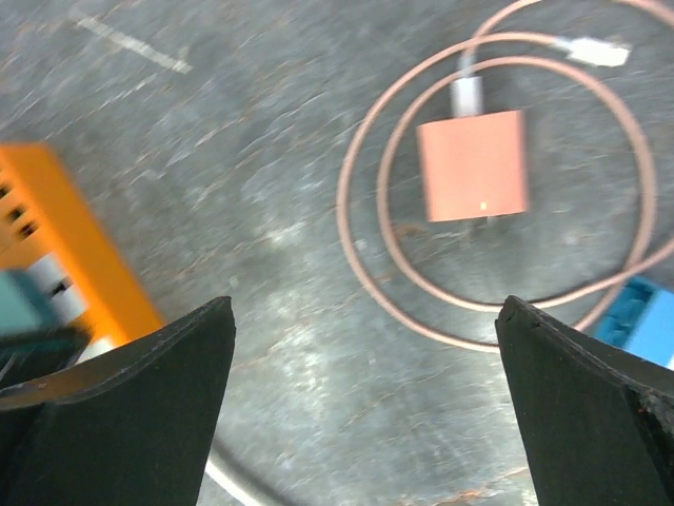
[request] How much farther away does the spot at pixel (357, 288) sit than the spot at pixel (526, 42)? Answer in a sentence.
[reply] It's 4 centimetres farther away.
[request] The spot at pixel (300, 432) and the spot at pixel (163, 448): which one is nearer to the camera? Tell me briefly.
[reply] the spot at pixel (163, 448)
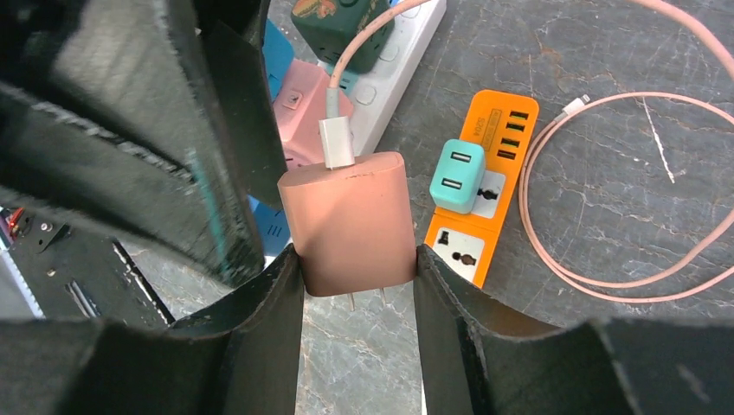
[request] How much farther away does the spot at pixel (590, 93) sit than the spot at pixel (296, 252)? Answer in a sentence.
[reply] It's 16 centimetres farther away.
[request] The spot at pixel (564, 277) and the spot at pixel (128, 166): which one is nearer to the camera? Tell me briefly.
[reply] the spot at pixel (128, 166)
